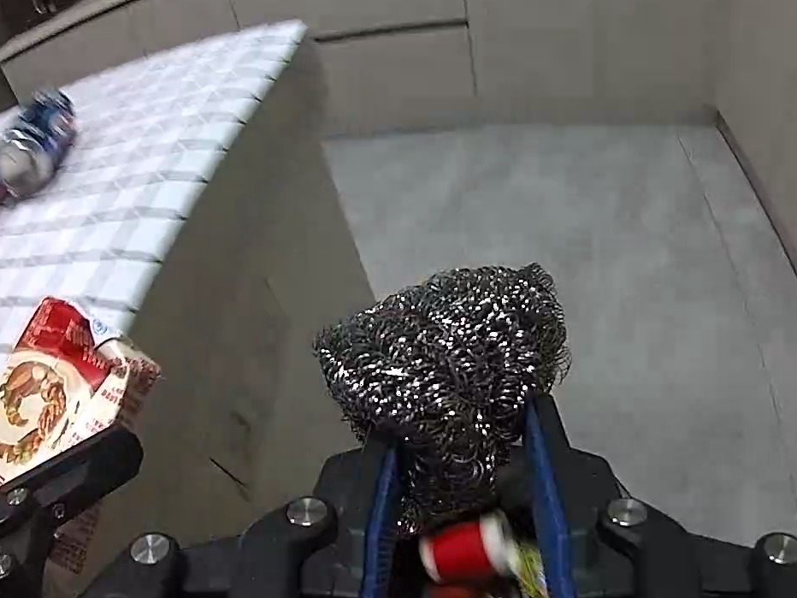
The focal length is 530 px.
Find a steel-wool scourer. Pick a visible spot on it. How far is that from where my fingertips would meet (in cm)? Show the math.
Where the fingertips would meet: pixel (463, 419), depth ≈ 12.9 cm
Steel-wool scourer: pixel (448, 361), depth ≈ 12.4 cm
Forward = object depth − fingertip depth = 12.4 − 12.9 = -0.5 cm
Right of the fingertips ≈ -0.4 cm
Down from the fingertips ≈ -1.6 cm
Straight-line distance = √(forward² + right² + down²) = √((-0.5)² + (-0.4)² + (-1.6)²) = 1.7 cm
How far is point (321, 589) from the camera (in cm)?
6.7
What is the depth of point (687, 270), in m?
1.287
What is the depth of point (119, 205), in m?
0.310
